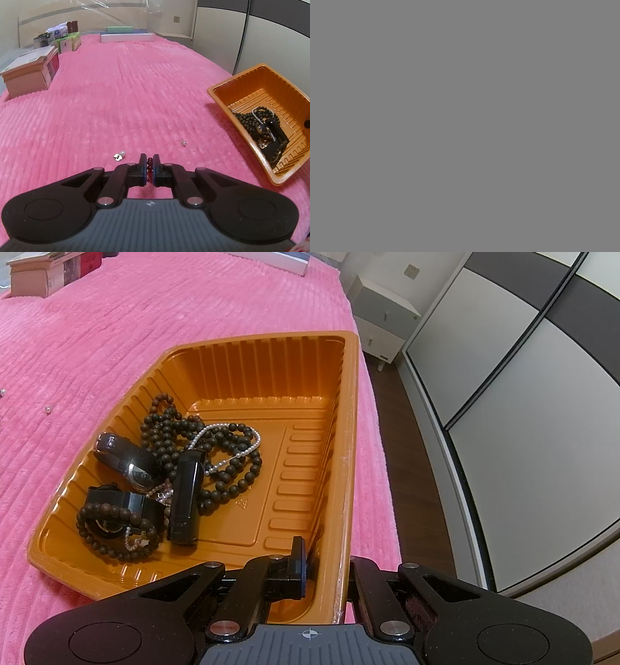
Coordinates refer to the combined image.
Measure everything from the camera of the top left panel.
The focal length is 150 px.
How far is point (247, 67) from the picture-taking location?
3.888 feet

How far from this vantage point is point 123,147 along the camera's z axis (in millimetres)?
238

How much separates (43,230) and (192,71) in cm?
56.5

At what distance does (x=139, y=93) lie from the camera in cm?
36.4

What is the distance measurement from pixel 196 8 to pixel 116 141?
2137 millimetres

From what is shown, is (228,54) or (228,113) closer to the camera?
(228,113)

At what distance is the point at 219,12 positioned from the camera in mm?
1225

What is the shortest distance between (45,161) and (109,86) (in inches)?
10.07

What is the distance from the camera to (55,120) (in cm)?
26.6

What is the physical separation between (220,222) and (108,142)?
0.729 ft

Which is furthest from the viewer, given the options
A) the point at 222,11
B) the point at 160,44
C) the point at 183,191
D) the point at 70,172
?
the point at 222,11

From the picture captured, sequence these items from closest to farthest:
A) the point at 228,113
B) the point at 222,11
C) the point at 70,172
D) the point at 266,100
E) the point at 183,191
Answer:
the point at 183,191
the point at 70,172
the point at 228,113
the point at 266,100
the point at 222,11

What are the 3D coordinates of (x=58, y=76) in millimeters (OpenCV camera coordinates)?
(-325, -164, 422)

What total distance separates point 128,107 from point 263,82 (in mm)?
362

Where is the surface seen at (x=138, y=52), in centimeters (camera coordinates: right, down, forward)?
(-7.6, -34.2, 65.1)

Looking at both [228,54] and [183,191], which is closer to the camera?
[183,191]

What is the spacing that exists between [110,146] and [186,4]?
2.116 meters

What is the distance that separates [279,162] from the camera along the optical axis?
220mm

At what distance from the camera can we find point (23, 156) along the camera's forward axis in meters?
0.189

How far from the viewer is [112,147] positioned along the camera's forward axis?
0.236 m

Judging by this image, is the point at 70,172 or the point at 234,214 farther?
the point at 70,172

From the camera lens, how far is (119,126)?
274 millimetres

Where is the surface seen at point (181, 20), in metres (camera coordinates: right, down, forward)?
(0.363, -1.407, 1.663)
